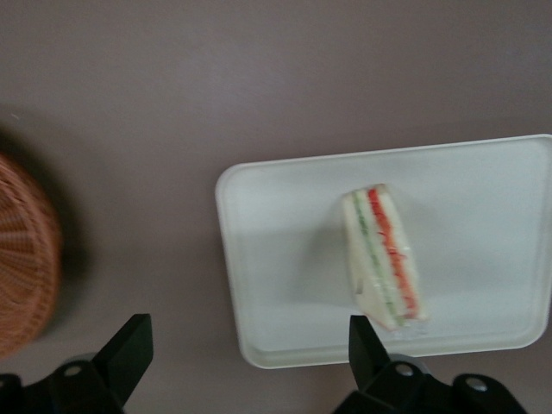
**Of the reddish-brown woven basket at (x=21, y=258) and the pale wedge at (x=383, y=258), which lies nearer to the camera?
a) the pale wedge b) the reddish-brown woven basket**
a) the pale wedge

**Order pixel (x=316, y=71) and pixel (x=231, y=262) by distance to the camera: which is closest?
a) pixel (x=316, y=71) b) pixel (x=231, y=262)**
a) pixel (x=316, y=71)

**Which is farther away in this picture, pixel (x=514, y=282) or pixel (x=82, y=61)?
a) pixel (x=514, y=282) b) pixel (x=82, y=61)**
a) pixel (x=514, y=282)

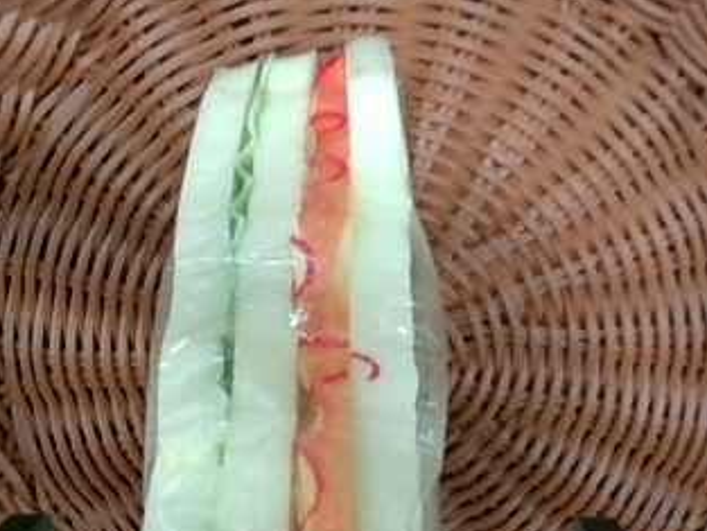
**Of pixel (x=373, y=159) and pixel (x=651, y=197), which lies nearer to the camera?
a) pixel (x=651, y=197) b) pixel (x=373, y=159)**
b) pixel (x=373, y=159)

**Order the sandwich at (x=297, y=421) and pixel (x=120, y=100) by distance to the camera: which is closest?
a) the sandwich at (x=297, y=421) b) pixel (x=120, y=100)**
a) the sandwich at (x=297, y=421)

**Which is farther away in this picture, pixel (x=565, y=132) or pixel (x=315, y=222)?
a) pixel (x=565, y=132) b) pixel (x=315, y=222)**
a) pixel (x=565, y=132)

